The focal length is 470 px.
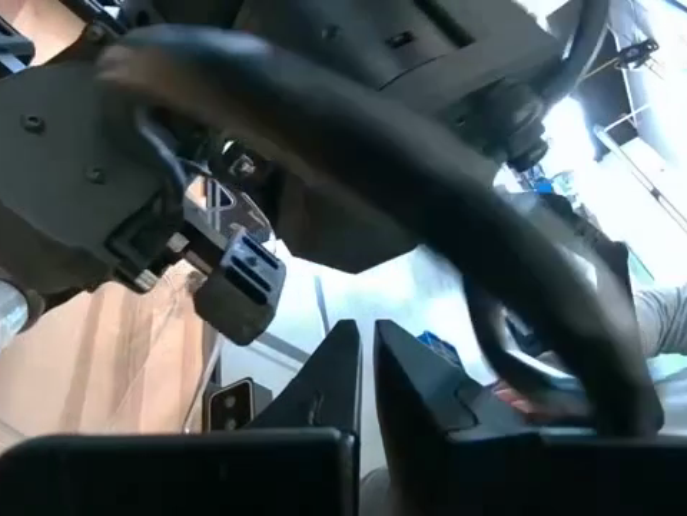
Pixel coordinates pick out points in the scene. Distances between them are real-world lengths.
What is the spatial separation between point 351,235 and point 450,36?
0.06 m

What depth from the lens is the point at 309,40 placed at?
0.11m

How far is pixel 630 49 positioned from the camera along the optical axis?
4.74 meters

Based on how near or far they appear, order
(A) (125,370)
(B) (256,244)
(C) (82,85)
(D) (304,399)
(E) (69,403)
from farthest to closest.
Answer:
(A) (125,370)
(E) (69,403)
(B) (256,244)
(C) (82,85)
(D) (304,399)

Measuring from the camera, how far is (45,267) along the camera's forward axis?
0.13 meters

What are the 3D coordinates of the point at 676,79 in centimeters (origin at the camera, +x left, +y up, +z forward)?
(-305.1, 163.8, 435.7)

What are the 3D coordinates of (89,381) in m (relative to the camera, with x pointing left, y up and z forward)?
(0.168, -0.081, 0.296)

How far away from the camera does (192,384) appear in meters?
0.37

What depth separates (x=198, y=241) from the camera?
0.632 feet

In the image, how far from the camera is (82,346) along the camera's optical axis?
30.6 centimetres

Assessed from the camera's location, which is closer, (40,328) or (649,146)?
(40,328)

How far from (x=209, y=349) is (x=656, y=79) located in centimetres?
555.9

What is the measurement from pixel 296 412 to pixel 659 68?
5.74 meters

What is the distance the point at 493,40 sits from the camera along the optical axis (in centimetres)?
10.8

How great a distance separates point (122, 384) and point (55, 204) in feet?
0.77

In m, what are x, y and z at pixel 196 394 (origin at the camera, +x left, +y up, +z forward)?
(0.118, -0.110, 0.366)

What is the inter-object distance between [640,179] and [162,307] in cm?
548.1

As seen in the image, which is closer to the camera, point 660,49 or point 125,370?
point 125,370

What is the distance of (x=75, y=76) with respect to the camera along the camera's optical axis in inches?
5.29

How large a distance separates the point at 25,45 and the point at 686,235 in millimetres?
5630

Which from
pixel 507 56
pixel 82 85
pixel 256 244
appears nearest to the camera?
pixel 507 56

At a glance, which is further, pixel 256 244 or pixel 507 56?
pixel 256 244

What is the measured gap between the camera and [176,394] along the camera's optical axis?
1.149ft
